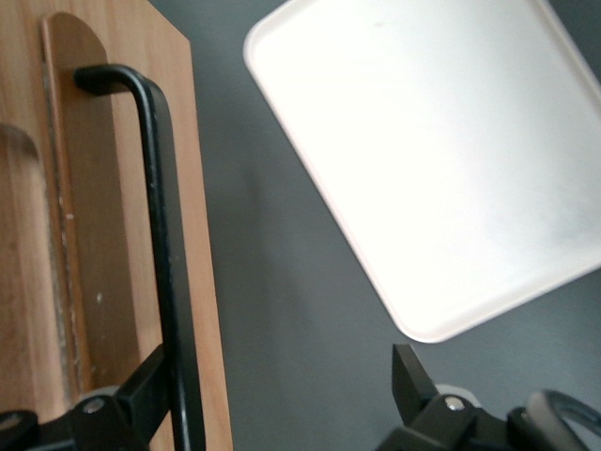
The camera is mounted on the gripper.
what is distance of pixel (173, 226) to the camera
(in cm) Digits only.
14

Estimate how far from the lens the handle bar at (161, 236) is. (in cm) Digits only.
13

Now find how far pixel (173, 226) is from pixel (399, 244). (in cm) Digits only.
28

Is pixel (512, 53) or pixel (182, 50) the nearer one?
pixel (182, 50)

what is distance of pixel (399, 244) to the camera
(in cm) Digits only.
37

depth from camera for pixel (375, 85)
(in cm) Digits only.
37

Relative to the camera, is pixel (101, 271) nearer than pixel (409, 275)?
yes

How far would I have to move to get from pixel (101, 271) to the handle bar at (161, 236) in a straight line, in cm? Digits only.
3

